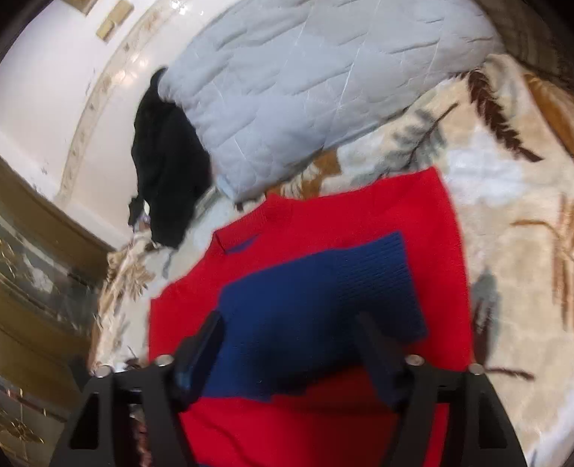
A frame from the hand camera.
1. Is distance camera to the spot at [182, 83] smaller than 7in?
No.
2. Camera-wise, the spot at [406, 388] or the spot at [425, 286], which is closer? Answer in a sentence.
The spot at [406, 388] is closer.
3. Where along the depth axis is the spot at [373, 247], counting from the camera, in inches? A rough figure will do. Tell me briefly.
6in.
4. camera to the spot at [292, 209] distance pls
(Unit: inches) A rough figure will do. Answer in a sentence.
I'd estimate 10in.
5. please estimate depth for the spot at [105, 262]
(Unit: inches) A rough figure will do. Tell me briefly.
Roughly 41in.
